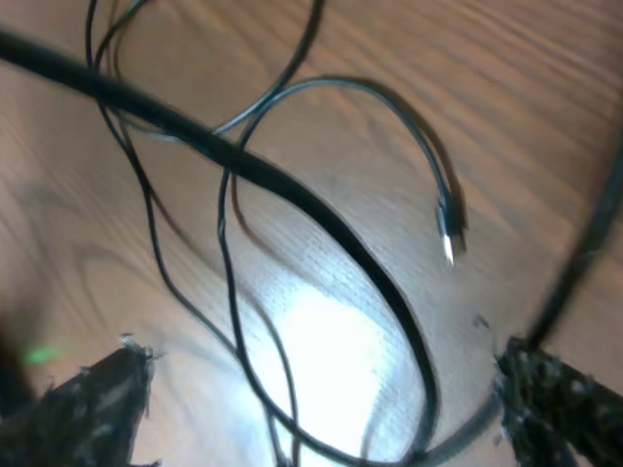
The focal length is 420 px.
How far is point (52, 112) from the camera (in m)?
0.38
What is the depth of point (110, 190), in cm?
35.1
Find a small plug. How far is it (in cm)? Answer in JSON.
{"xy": [449, 212], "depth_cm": 23.8}
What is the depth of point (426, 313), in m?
0.25
